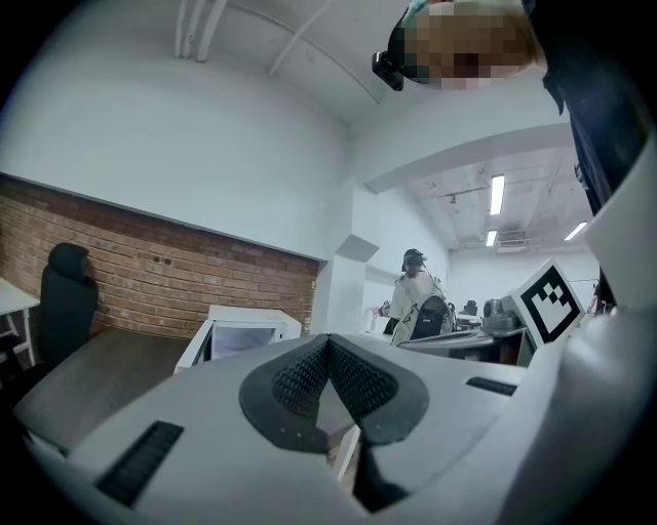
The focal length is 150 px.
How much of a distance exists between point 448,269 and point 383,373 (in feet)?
19.402

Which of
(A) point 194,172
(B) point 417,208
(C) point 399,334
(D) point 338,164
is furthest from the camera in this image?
(B) point 417,208

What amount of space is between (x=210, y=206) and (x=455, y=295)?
6043 mm

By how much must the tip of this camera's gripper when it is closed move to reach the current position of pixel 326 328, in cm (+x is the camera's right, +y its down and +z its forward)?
(-1.3, 46.3, 100.9)

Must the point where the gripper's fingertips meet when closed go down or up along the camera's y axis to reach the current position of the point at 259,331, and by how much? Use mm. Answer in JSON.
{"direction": "down", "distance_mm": 391}

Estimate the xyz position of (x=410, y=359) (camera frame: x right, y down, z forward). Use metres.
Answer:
(0.045, 0.054, 0.070)

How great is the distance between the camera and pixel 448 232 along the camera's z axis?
363.9 centimetres

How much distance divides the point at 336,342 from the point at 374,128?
194.0 cm

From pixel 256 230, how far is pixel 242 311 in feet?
1.572

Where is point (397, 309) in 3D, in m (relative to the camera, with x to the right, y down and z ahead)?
(0.558, 0.386, 1.141)

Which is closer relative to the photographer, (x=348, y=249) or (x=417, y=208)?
(x=348, y=249)

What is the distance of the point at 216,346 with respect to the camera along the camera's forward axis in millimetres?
657

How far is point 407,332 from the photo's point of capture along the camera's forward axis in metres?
0.919

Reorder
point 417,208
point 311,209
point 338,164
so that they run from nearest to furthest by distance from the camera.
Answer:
point 311,209 → point 338,164 → point 417,208

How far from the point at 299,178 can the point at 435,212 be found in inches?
128.12

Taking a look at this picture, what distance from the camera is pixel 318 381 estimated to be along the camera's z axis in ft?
0.289

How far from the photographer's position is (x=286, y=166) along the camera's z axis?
103.8cm

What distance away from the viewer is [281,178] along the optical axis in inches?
39.64

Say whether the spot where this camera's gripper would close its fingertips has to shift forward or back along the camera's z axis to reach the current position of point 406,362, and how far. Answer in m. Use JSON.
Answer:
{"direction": "back", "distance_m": 0.042}

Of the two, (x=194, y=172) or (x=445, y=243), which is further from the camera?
(x=445, y=243)

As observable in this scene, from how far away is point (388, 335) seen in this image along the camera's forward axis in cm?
148.4

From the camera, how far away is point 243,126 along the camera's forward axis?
816mm

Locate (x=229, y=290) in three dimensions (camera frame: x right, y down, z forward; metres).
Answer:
(-0.619, 0.190, 0.875)

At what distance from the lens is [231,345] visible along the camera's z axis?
721 millimetres

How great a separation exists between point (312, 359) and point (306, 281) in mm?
1180

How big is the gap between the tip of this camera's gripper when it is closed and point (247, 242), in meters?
1.028

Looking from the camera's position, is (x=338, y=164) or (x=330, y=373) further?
(x=338, y=164)
